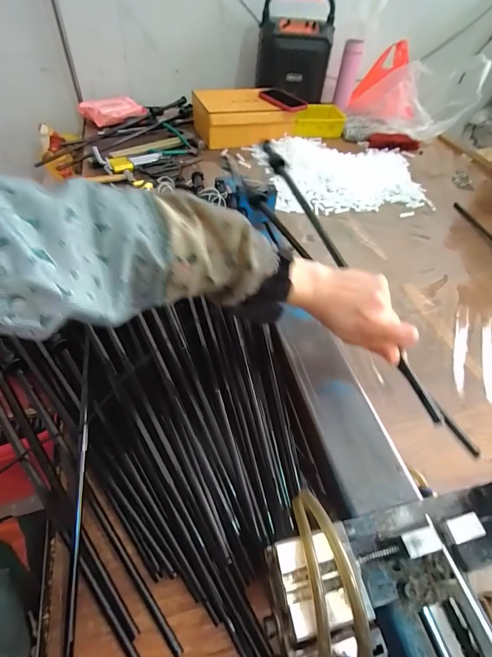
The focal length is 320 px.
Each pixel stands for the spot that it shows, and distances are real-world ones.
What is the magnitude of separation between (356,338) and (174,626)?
334 mm

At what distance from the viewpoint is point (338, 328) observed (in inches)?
13.39

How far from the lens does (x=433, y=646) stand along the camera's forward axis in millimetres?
258

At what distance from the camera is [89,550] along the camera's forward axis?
340 mm

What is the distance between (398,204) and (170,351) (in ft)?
2.493

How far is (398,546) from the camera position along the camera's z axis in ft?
0.841

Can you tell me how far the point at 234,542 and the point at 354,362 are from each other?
300 mm

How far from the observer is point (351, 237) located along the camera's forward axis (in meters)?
0.750

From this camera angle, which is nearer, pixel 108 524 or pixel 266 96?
pixel 108 524

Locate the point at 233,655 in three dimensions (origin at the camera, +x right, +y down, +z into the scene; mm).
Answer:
(-12, 309, 307)

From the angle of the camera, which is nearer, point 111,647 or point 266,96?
point 111,647

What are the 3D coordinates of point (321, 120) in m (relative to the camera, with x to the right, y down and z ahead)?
(0.251, -0.692, 1.080)

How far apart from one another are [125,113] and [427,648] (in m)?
1.341

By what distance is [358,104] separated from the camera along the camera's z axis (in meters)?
1.138

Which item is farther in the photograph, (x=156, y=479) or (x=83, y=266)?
(x=156, y=479)

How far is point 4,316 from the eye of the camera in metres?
0.205

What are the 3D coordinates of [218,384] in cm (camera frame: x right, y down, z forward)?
(-3.5, 7.2, 41.4)

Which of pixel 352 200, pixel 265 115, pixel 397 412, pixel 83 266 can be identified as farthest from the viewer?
pixel 265 115

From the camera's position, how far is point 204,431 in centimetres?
40.0

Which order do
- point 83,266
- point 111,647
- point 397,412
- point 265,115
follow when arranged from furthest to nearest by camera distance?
point 265,115 > point 397,412 > point 111,647 > point 83,266

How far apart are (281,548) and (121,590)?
209mm

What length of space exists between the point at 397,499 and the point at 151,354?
12.15 inches

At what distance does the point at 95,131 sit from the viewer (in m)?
1.075
